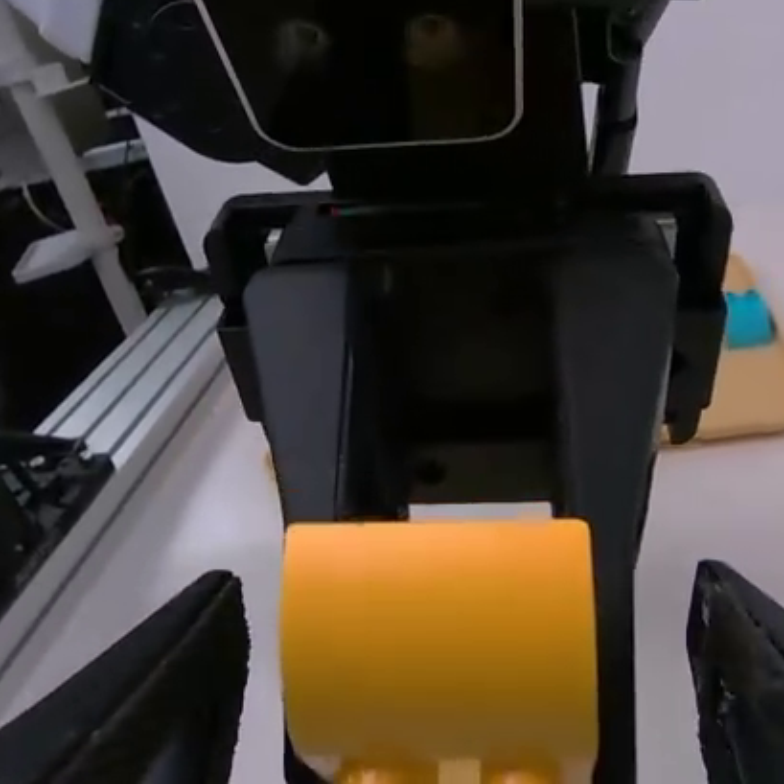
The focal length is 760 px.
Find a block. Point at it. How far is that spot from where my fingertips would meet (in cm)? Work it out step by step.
Where the fingertips would meet: pixel (464, 608), depth ≈ 9.5 cm
Block: pixel (441, 641), depth ≈ 7.4 cm
Forward = object depth - fingertip depth = 7.4 - 9.5 = -2.1 cm
Right of the fingertips ≈ -0.2 cm
Down from the fingertips ≈ -0.4 cm
Straight-line distance = √(forward² + right² + down²) = √((-2.1)² + (-0.2)² + (-0.4)²) = 2.1 cm
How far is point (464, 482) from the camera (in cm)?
16.4
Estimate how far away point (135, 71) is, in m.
0.202
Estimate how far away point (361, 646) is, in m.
0.074
